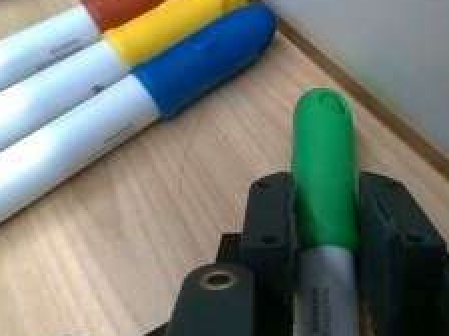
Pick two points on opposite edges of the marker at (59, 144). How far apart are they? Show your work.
Actual size ≈ 1.5 cm
Edges: (47, 124), (77, 171)
Size in the image = √((77 - 47)² + (171 - 124)²) = 56 px
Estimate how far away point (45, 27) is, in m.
0.134
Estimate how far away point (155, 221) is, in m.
0.118
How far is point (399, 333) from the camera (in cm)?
7.4
